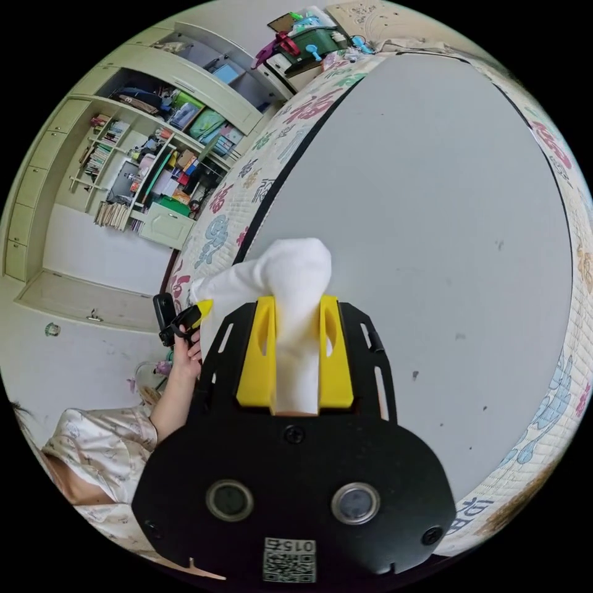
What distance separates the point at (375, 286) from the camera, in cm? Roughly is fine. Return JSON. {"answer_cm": 17}
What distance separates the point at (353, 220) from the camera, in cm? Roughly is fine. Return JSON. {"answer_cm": 21}
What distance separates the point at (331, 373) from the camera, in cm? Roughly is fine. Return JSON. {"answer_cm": 7}
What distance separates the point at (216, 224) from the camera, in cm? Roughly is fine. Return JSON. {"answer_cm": 53}
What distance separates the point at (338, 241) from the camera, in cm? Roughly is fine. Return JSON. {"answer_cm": 21}
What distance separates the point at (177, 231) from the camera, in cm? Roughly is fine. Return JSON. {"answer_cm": 211}
